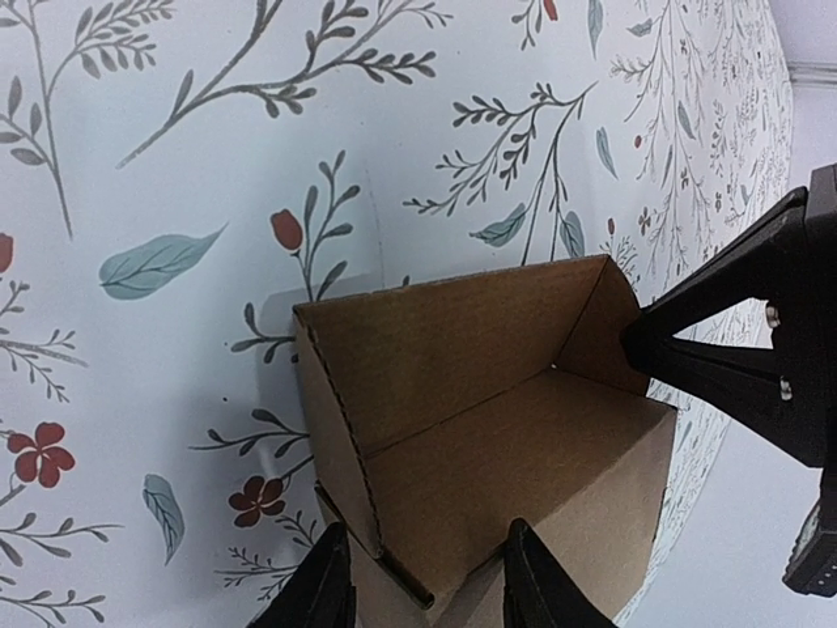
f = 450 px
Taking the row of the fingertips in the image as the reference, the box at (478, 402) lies above it.
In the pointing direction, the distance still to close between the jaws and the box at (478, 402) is 0.057 m.
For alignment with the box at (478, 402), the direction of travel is right.
